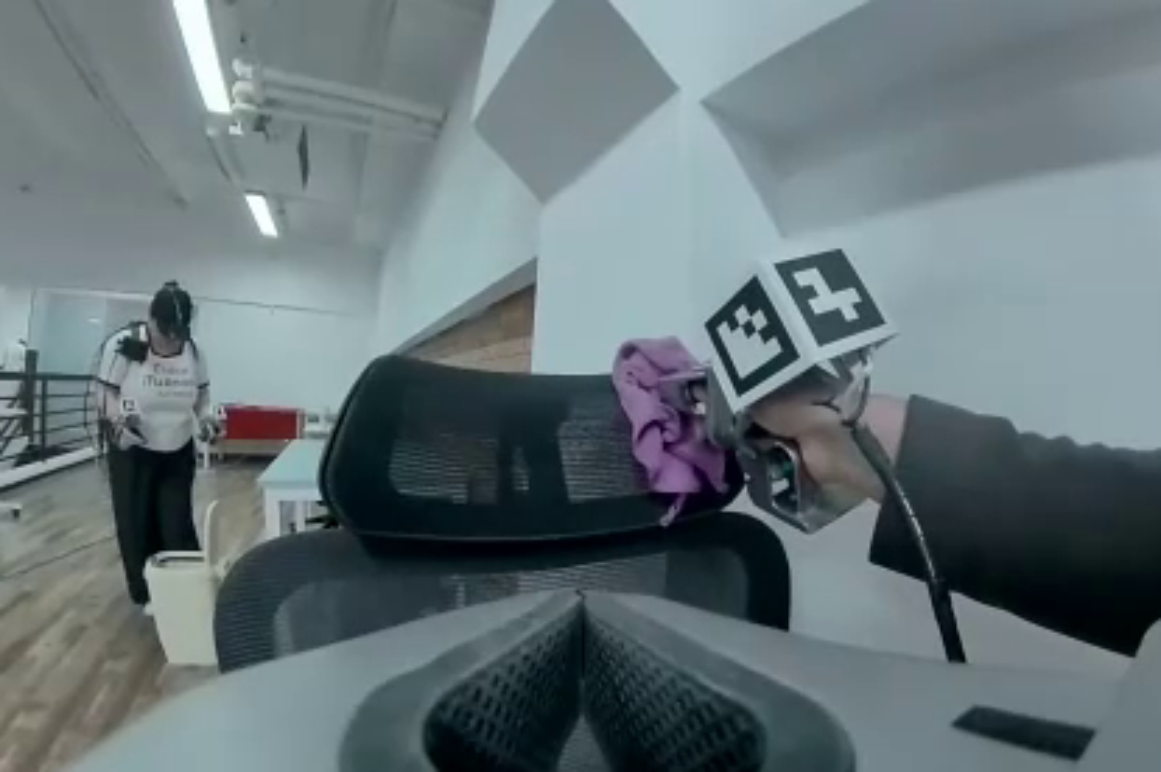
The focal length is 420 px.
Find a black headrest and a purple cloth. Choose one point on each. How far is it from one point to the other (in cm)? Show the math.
Black headrest: pixel (468, 457), depth ~ 35.0 cm
Purple cloth: pixel (672, 446), depth ~ 37.4 cm
Difference across the image ~ 18.0 cm
Depth difference = 37.4 - 35.0 = 2.4 cm
Distance = sqrt(difference across the image**2 + depth difference**2) = sqrt(18.0**2 + 2.4**2) = 18.2 cm
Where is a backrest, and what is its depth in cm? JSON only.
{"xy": [306, 591], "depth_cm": 28.6}
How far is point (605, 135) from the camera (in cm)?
60.1
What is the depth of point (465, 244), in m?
1.558
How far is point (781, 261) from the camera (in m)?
0.204
